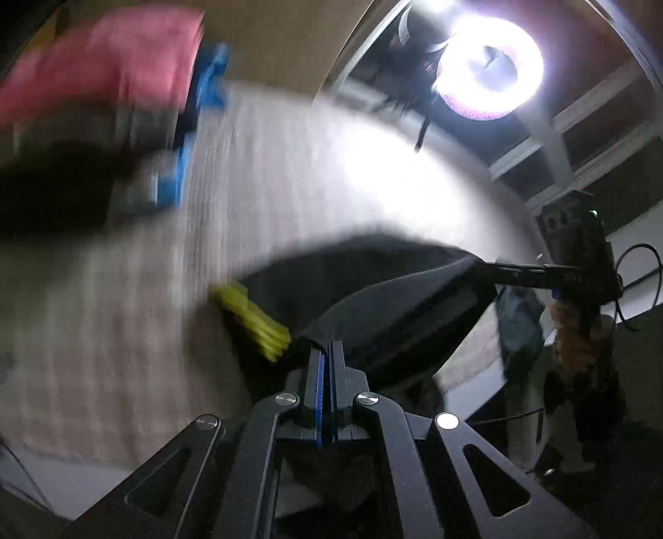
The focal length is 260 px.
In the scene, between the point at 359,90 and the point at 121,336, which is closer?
the point at 121,336

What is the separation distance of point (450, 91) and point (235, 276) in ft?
2.013

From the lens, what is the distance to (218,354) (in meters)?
0.204

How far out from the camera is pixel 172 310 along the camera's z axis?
0.195 metres

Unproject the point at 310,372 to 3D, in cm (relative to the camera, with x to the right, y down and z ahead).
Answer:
(-0.7, 3.5, 8.9)

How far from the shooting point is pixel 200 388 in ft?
0.604

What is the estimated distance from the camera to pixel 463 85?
0.399 meters

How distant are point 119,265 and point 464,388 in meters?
0.489

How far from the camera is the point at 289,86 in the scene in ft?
1.334

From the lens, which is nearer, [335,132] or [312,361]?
[312,361]

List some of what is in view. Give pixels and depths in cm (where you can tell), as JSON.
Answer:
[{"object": "bright ring light", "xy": [489, 70]}, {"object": "checked bed cover", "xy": [124, 314], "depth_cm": 16.9}]

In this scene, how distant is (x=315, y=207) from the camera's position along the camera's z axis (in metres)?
0.322

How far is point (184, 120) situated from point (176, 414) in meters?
0.275

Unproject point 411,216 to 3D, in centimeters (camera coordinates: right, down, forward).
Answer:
(14.7, -11.1, 42.8)

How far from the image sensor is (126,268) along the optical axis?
7.17 inches

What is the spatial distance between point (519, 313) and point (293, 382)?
0.645 m

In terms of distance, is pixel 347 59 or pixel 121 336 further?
pixel 347 59

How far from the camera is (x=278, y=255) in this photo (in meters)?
0.270
